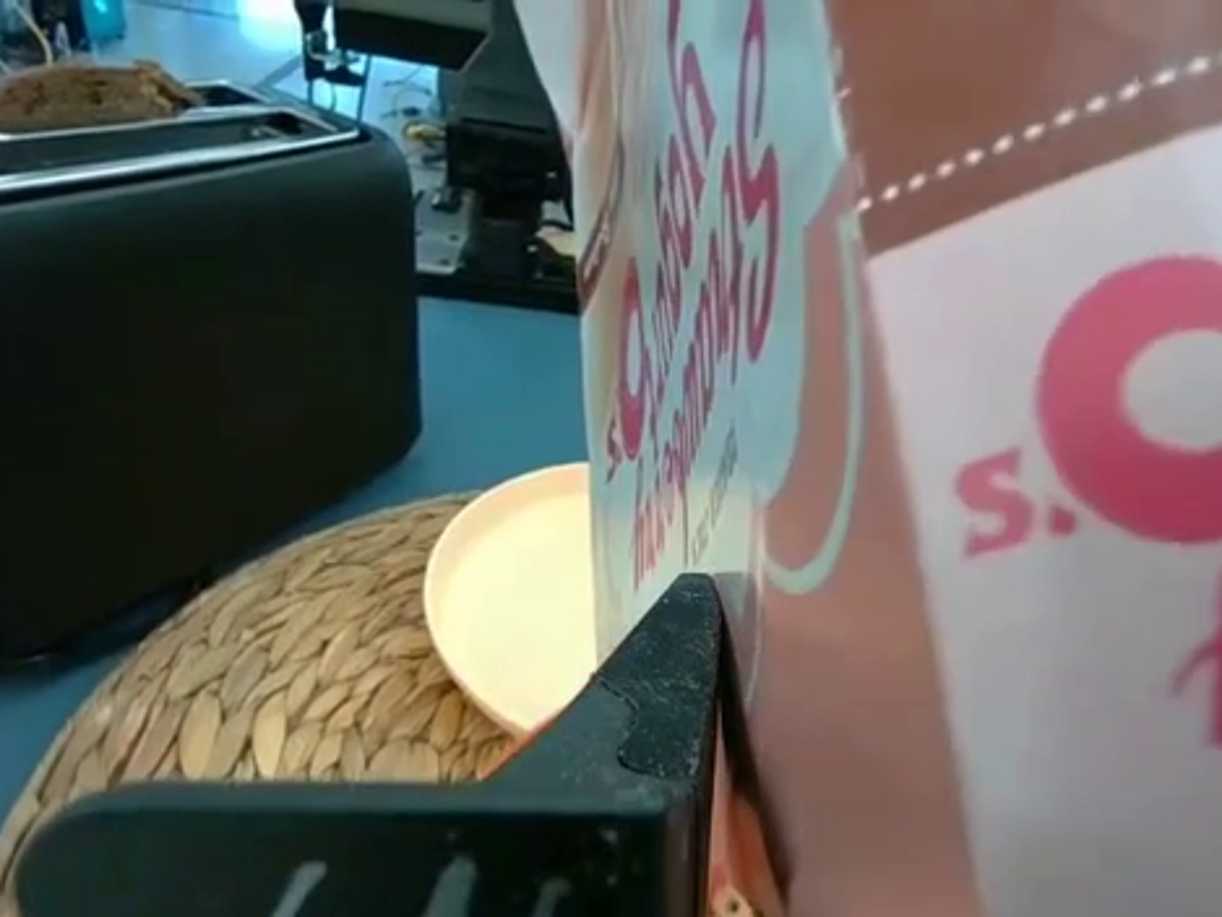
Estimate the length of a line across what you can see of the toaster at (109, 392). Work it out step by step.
True size: about 18.3 cm
Edges: (100, 130), (118, 611)
Size in pixels = sqrt((118 - 100)^2 + (611 - 130)^2) = 481 px
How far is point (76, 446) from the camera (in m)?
0.295
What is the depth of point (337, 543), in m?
0.395
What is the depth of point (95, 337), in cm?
28.5
